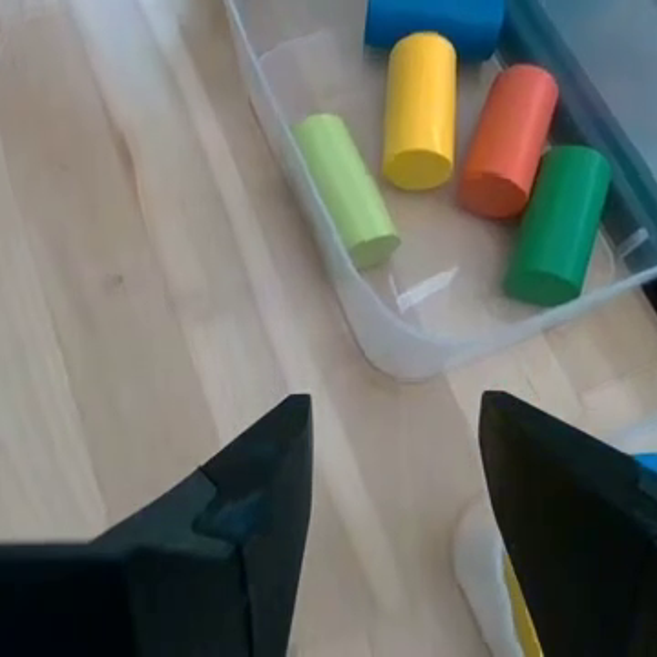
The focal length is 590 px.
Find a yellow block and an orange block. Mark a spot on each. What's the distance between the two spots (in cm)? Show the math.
Yellow block: at (422, 61), depth ≈ 25.6 cm
Orange block: at (511, 128), depth ≈ 24.9 cm
Difference in the image plane ≈ 4.9 cm
Depth difference = 25.6 - 24.9 = 0.7 cm
Distance = √(difference in the image plane² + depth difference²) = √(4.9² + 0.7²) = 4.9 cm
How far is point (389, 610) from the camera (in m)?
0.22
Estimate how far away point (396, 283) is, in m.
0.25
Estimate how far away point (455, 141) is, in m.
0.28
